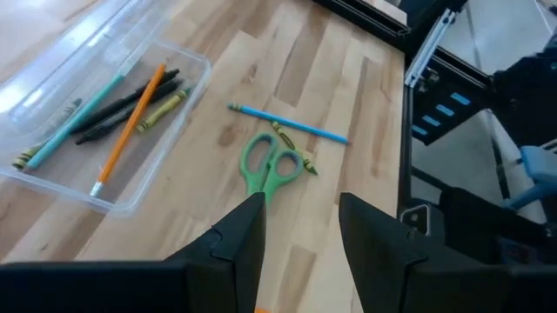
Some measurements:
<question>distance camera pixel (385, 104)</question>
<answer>50.0 centimeters.</answer>
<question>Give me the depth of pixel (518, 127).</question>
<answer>236.5 centimeters.</answer>
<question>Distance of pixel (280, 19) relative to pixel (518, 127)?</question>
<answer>273.9 centimeters.</answer>
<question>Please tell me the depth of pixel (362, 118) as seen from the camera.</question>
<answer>45.8 centimeters.</answer>
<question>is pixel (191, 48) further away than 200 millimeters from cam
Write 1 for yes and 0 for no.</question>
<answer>1</answer>
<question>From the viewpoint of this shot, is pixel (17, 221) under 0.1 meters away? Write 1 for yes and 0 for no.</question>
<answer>0</answer>
